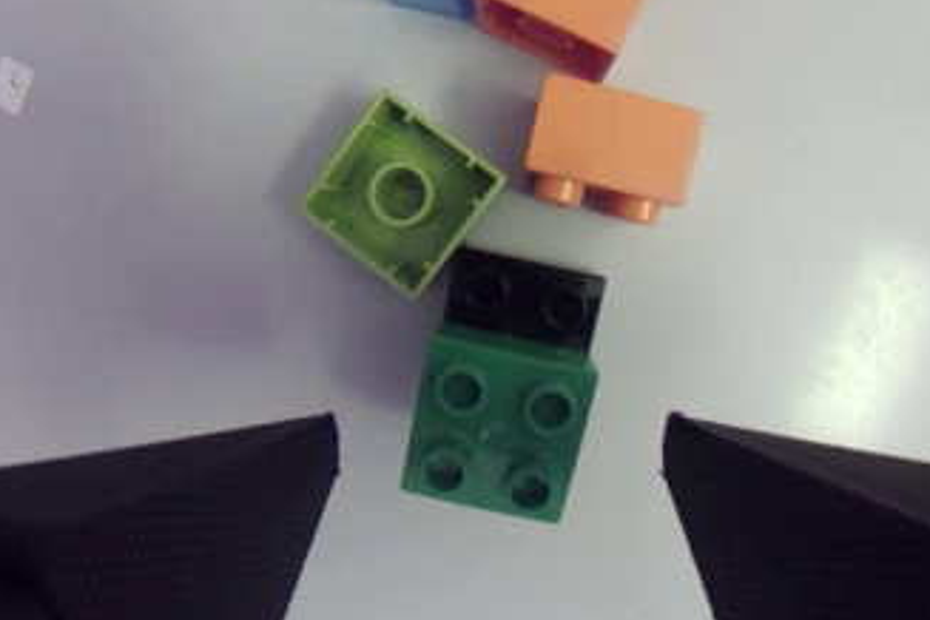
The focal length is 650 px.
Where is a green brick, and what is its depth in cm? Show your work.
Location: (499, 433)
Endpoints: (417, 405), (581, 442)
Apparent size = sqrt((581 - 417)^2 + (442 - 405)^2) = 168 px
Actual size: about 3.1 cm
Distance = focal length * actual size / apparent size = 650 * 3.1 / 168 = 12.0 cm
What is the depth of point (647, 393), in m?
0.15
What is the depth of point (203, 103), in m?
0.15
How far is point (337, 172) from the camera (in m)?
0.13
